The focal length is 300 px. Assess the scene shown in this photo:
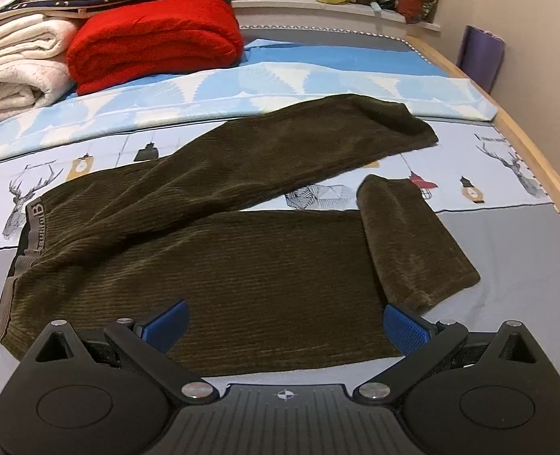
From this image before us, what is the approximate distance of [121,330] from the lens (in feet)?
0.26

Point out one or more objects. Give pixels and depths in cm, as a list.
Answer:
- red blanket [153,51]: 73.2 cm

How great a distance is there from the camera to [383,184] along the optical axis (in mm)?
491

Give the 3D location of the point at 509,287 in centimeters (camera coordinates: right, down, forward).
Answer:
(39.8, 10.2, 40.4)

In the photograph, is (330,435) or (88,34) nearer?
(330,435)

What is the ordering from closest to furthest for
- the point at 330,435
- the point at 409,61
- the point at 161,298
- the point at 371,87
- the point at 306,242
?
the point at 330,435, the point at 161,298, the point at 306,242, the point at 371,87, the point at 409,61

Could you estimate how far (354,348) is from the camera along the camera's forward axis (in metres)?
0.34

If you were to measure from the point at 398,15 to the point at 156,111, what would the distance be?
47.89 inches

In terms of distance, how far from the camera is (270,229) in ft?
1.52

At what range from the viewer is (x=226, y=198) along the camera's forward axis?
0.48m

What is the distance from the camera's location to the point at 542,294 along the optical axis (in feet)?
1.28

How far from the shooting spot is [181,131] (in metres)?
0.63

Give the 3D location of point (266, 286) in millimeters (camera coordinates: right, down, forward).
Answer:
(-18, 79, 402)

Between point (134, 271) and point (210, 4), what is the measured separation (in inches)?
33.51

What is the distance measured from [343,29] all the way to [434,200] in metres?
1.09

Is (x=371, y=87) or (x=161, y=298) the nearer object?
(x=161, y=298)

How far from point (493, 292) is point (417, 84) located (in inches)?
29.54

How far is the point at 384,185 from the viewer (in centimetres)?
49.1
